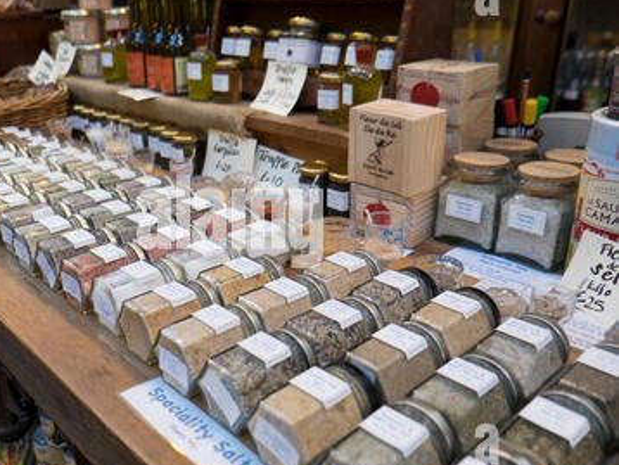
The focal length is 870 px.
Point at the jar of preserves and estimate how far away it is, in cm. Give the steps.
Location: (540, 215)
Edges: (526, 260), (555, 163)
Size in pixels = sqrt((555 - 526)^2 + (260 - 163)^2) = 101 px
Physical size ≈ 12.2 cm
Distance from the camera = focal length * physical size / size in pixels = 870 * 12.2 / 101 = 105.1 cm
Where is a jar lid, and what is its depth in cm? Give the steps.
Location: (550, 171)
Edges: (519, 168), (580, 175)
Size in pixels = sqrt((580 - 519)^2 + (175 - 168)^2) = 61 px
Physical size ≈ 7.3 cm
Distance from the camera = focal length * physical size / size in pixels = 870 * 7.3 / 61 = 104.1 cm
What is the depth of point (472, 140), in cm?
117.9
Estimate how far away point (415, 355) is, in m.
0.826
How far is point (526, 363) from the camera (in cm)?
81.7
